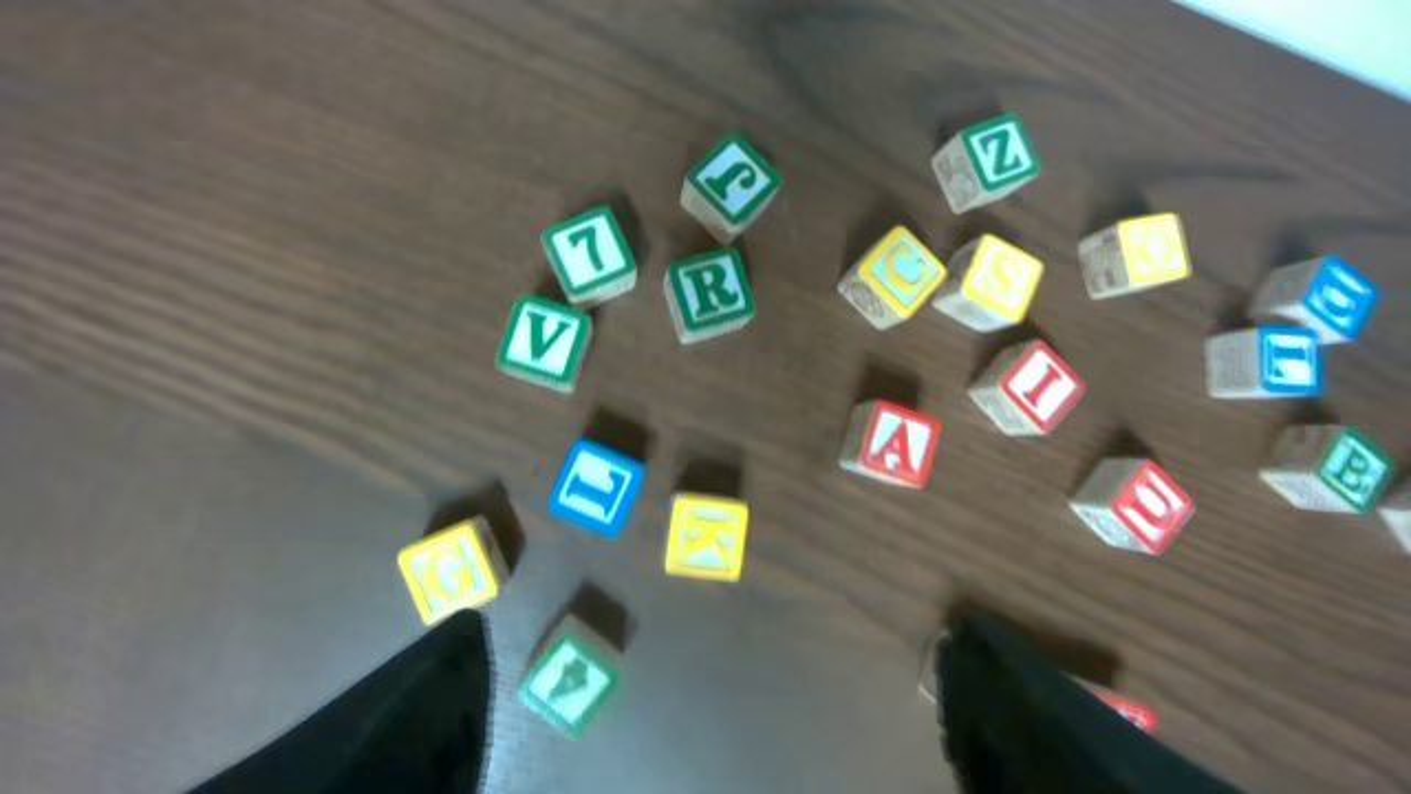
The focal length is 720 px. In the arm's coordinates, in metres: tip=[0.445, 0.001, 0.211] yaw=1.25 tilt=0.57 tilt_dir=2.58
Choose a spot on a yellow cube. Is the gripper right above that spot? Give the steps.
Yellow cube: at (708, 530)
Where the gripper would land: (632, 524)
Error right in the picture ≈ 0.028 m
Error up in the picture ≈ 0.000 m
Picture right, in the arm's axes = (cos(yaw), sin(yaw)) = (cos(1.25), sin(1.25)) = (0.315, 0.949)
Picture up, in the arm's axes = (-sin(yaw), cos(yaw)) = (-0.949, 0.315)
Move = error right × picture right + error up × picture up = 0.028 × (0.315, 0.949) + 0.000 × (-0.949, 0.315) = (0.009, 0.027) m
Target = tip + move = (0.445, 0.001) + (0.009, 0.027) = (0.454, 0.028) m
Length of the move = √(0.009² + 0.027²) = 0.028 m
Lined up (within 0.02 m)? 0.028 ≥ 0.02, so no
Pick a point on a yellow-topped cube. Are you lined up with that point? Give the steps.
Yellow-topped cube: at (986, 298)
Where the gripper would land: (632, 524)
Error right in the picture ≈ 0.147 m
Error up in the picture ≈ 0.097 m
Picture right, in the arm's axes = (cos(yaw), sin(yaw)) = (cos(1.25), sin(1.25)) = (0.315, 0.949)
Picture up, in the arm's axes = (-sin(yaw), cos(yaw)) = (-0.949, 0.315)
Move = error right × picture right + error up × picture up = 0.147 × (0.315, 0.949) + 0.097 × (-0.949, 0.315) = (-0.046, 0.170) m
Target = tip + move = (0.445, 0.001) + (-0.046, 0.170) = (0.399, 0.171) m
Length of the move = √((-0.046)² + 0.170²) = 0.176 m
Lined up (within 0.02 m)? 0.176 ≥ 0.02, so no
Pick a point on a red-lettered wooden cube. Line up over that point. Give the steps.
Red-lettered wooden cube: at (1134, 506)
Where the gripper would land: (632, 524)
Error right in the picture ≈ 0.213 m
Error up in the picture ≈ 0.010 m
Picture right, in the arm's axes = (cos(yaw), sin(yaw)) = (cos(1.25), sin(1.25)) = (0.315, 0.949)
Picture up, in the arm's axes = (-sin(yaw), cos(yaw)) = (-0.949, 0.315)
Move = error right × picture right + error up × picture up = 0.213 × (0.315, 0.949) + 0.010 × (-0.949, 0.315) = (0.058, 0.205) m
Target = tip + move = (0.445, 0.001) + (0.058, 0.205) = (0.503, 0.206) m
Length of the move = √(0.058² + 0.205²) = 0.213 m
Lined up already (within 0.02 m)? 0.213 ≥ 0.02, so no
